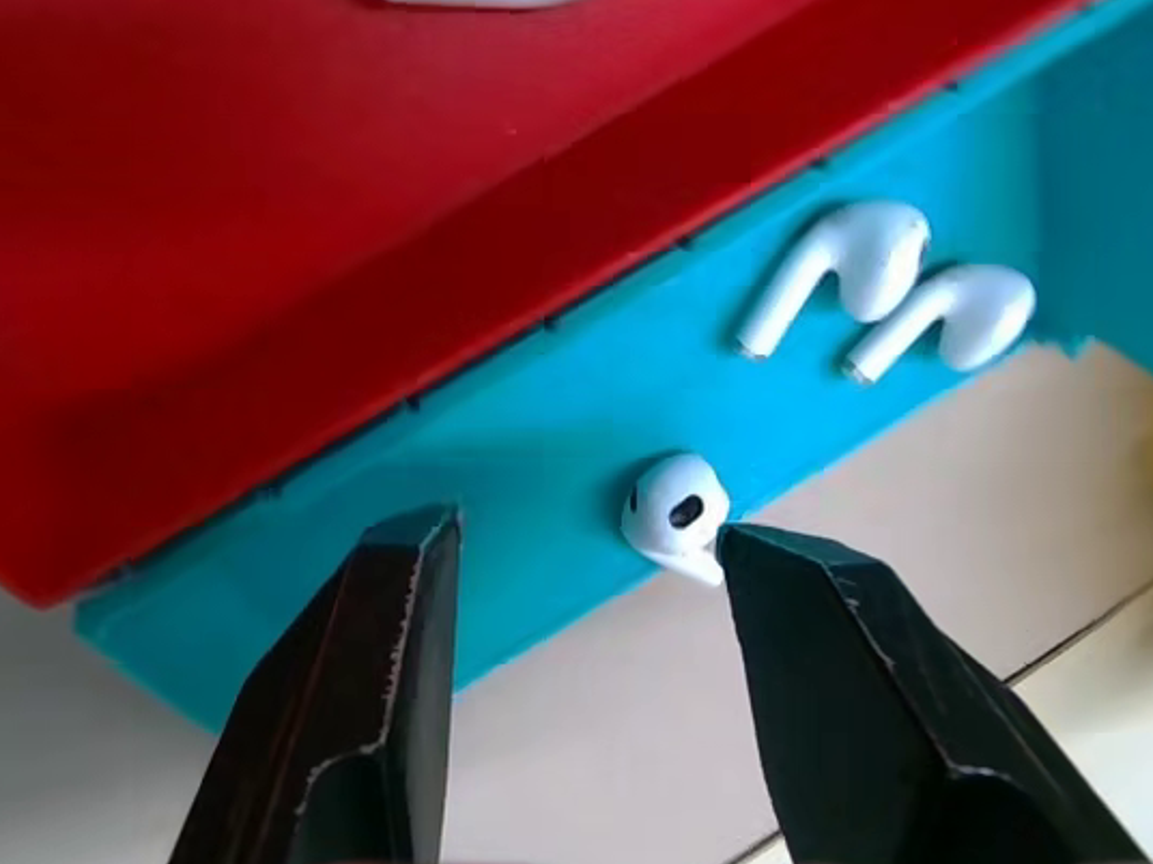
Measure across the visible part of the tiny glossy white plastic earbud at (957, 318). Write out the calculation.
Real span ≈ 2.4 cm
Opposite edges: (874, 328), (1034, 310)
Span in pixels = √((1034 - 874)² + (328 - 310)²) = 161 px
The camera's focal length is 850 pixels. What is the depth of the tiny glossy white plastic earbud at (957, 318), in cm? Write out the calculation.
Depth = focal length · real span / span in pixels = 850 · 2.4 / 161 = 12.7 cm
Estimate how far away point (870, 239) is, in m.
0.116
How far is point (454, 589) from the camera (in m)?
0.105
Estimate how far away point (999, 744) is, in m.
0.065
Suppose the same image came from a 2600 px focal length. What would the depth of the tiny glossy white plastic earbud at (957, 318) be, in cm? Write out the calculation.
Depth = focal length · real span / span in pixels = 2600 · 2.4 / 161 = 38.8 cm
